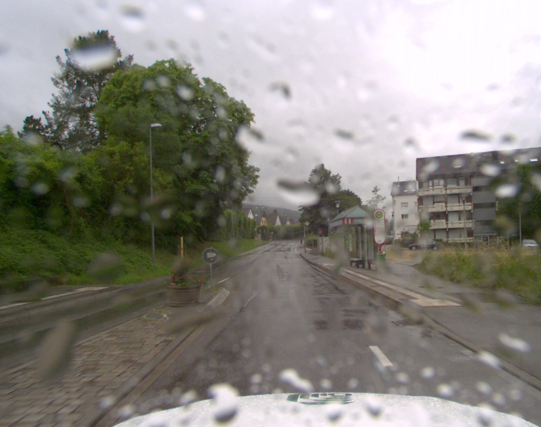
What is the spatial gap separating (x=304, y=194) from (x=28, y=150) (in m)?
54.2

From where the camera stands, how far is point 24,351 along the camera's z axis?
6258 millimetres

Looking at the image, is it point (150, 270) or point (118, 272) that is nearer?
point (118, 272)

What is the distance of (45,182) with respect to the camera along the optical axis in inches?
688

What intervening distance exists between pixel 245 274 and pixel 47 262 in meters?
8.01

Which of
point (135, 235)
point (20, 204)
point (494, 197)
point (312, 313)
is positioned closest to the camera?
point (312, 313)

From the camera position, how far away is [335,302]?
31.7 ft

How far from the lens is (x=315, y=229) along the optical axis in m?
71.9

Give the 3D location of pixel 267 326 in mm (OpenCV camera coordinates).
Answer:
(-12, 2069, 7265)

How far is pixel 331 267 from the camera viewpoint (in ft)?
68.3

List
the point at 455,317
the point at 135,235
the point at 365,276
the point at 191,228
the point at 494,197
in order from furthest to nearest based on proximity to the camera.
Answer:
the point at 494,197, the point at 191,228, the point at 135,235, the point at 365,276, the point at 455,317

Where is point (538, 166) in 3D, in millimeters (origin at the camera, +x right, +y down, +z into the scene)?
(36606, -6344, 50646)

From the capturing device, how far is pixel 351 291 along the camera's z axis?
1187 centimetres

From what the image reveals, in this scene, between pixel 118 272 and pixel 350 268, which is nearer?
pixel 118 272

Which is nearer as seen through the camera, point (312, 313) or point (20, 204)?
point (312, 313)

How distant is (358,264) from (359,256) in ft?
7.74

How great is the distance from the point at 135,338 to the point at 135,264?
46.7ft

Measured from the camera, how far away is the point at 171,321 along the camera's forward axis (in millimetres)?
7894

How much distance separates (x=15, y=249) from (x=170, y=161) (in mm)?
12541

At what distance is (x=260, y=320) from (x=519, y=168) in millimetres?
57049

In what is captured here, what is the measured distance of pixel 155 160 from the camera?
2630 cm

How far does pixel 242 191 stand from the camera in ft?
120

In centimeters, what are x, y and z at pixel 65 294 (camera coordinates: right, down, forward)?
(-639, 259, 1326)
